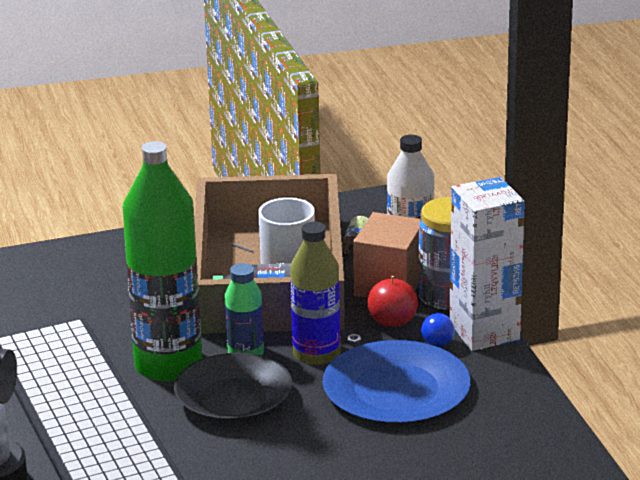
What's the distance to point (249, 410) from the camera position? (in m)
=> 2.51 m
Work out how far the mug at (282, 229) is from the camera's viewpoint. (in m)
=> 2.74 m
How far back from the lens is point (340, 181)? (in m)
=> 4.83 m
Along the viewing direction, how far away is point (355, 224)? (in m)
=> 2.86 m
